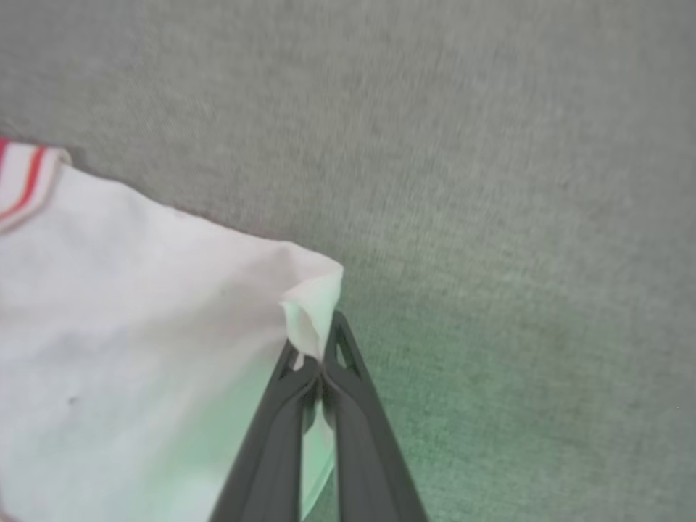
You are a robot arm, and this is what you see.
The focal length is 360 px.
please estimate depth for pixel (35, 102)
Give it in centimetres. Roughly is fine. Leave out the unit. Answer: 12
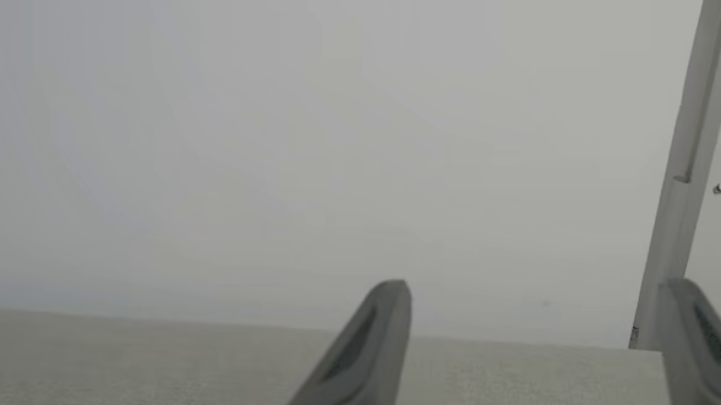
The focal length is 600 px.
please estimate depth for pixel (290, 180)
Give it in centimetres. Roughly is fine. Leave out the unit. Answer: 60
